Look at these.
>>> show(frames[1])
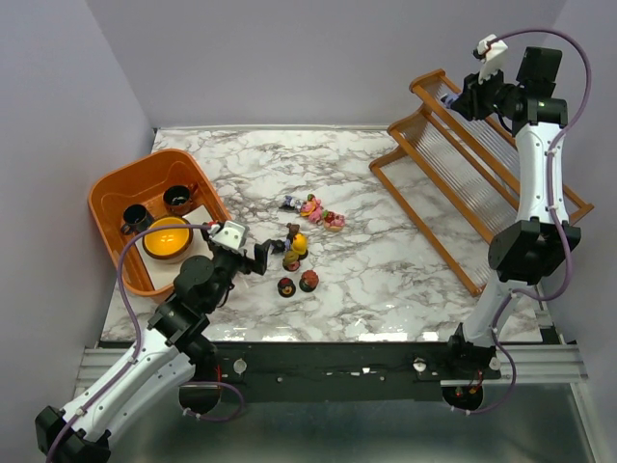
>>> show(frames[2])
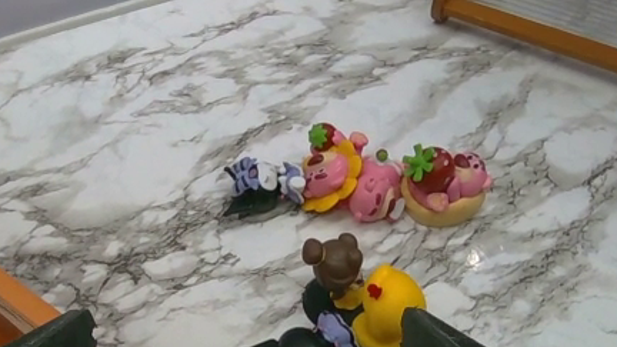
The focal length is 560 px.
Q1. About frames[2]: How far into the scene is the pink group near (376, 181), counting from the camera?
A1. Close to 15.4in.

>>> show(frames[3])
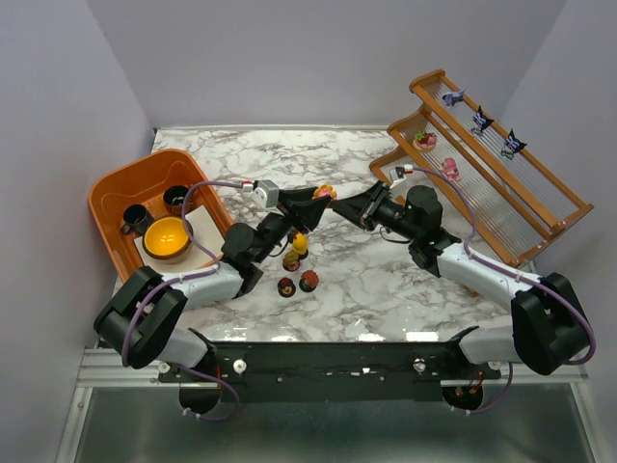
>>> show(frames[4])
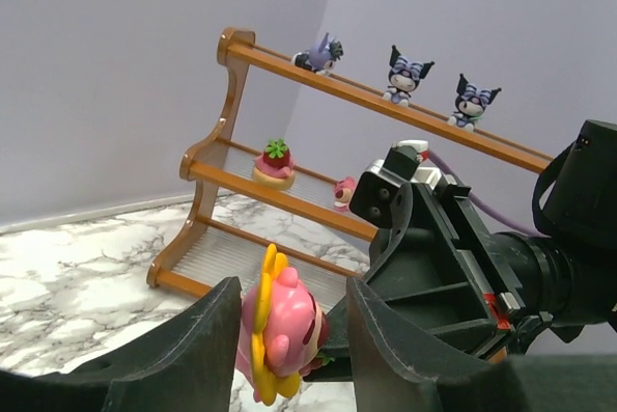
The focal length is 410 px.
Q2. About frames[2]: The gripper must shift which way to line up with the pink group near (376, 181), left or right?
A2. My answer: right.

